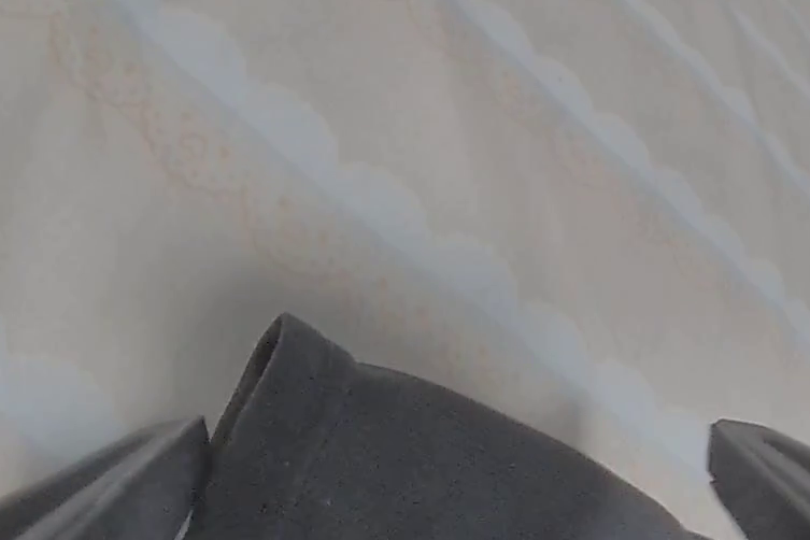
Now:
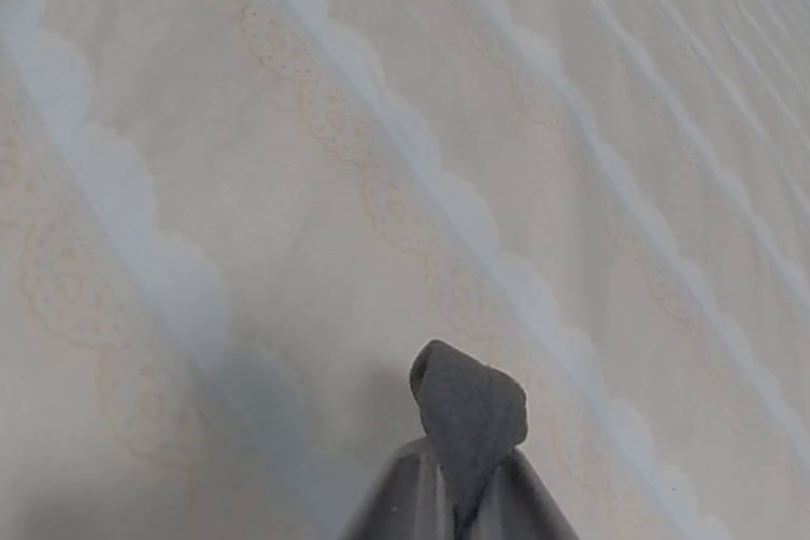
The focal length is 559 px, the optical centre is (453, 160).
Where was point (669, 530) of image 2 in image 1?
[558, 114]
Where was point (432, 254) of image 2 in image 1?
out of view
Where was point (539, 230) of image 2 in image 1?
out of view
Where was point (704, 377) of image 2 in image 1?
out of view
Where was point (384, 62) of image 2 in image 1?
out of view
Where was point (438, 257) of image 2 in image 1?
out of view
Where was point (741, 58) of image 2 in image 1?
out of view
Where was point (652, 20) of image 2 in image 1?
out of view
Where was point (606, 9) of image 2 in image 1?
out of view
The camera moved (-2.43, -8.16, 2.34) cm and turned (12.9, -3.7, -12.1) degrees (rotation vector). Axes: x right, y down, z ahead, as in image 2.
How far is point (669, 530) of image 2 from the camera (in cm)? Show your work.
Same point in image 1: (558, 114)
Lens distortion: too large to triangulate
Depth by eye: about 14.6 cm
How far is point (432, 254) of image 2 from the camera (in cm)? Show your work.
Same point in image 1: out of view, so can't triangulate
Depth by eye: about 14.8 cm
